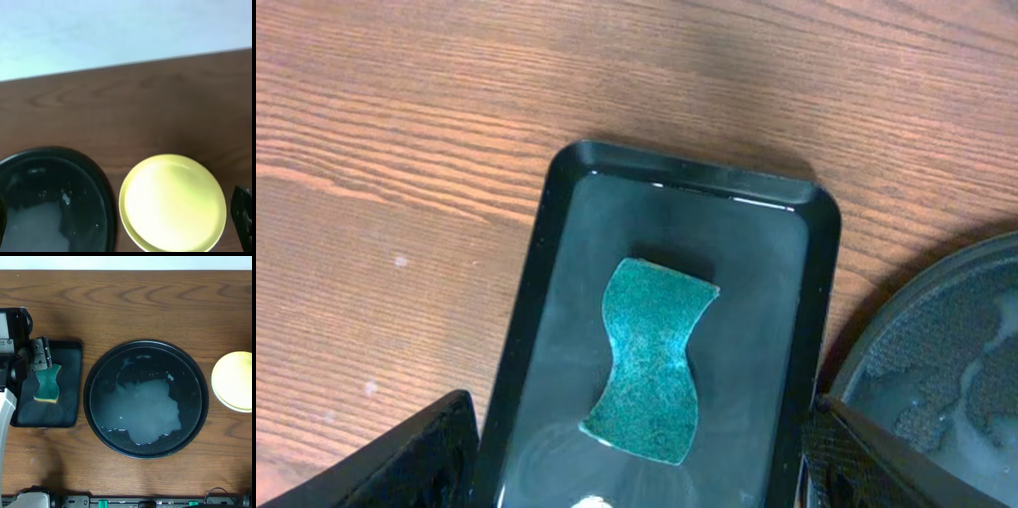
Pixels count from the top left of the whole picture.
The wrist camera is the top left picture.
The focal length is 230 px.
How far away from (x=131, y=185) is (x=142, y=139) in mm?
117

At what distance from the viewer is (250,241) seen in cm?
8.6

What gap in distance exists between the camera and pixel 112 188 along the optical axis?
470 mm

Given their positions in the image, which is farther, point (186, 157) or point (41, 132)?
point (41, 132)

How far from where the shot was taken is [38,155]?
0.527 meters

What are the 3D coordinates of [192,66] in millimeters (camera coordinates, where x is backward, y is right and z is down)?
(-628, 179, -161)

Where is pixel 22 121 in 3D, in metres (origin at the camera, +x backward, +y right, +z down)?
(-0.608, -0.286, -0.011)

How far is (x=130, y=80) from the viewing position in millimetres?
636

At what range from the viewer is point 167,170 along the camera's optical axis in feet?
1.521

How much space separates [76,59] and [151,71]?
21.8 cm

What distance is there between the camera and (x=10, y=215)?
1.518 ft

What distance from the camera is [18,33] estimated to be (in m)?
0.574

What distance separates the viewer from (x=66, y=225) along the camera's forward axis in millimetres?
437

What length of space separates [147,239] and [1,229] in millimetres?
360

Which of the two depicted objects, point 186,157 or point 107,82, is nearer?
point 186,157

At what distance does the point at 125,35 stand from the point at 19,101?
1.175ft
